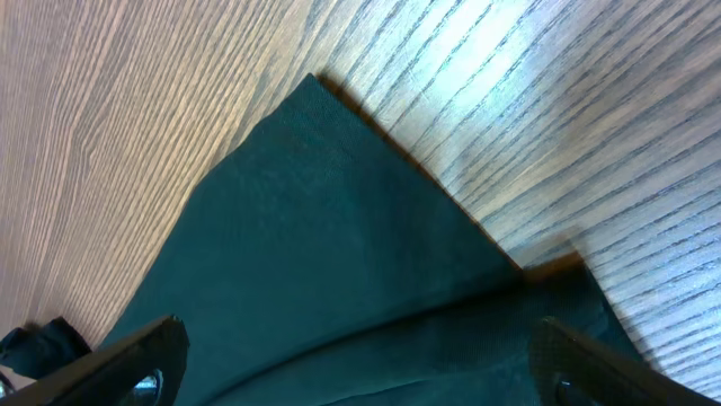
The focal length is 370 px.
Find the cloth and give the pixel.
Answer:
[316, 226]

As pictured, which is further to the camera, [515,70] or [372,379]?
[372,379]

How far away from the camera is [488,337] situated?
6.50 inches

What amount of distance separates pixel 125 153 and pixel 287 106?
146mm

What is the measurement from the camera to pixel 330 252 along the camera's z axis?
19.4 centimetres

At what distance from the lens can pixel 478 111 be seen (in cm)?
14.6

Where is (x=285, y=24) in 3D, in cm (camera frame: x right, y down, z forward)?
(-3.3, -8.2, 16.9)

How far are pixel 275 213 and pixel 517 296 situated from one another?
0.13 m

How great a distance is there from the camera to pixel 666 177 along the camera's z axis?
0.13 m

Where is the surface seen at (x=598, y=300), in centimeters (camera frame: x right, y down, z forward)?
(9.8, 4.0, 14.7)

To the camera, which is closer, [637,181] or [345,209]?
[637,181]

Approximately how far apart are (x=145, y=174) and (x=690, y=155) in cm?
28.2

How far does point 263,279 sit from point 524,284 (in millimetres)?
145

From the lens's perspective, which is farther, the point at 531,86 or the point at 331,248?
the point at 331,248

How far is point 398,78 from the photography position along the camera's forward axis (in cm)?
15.5

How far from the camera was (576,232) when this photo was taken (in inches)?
5.74

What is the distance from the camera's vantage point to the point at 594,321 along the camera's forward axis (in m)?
0.15

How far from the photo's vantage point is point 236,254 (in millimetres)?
222
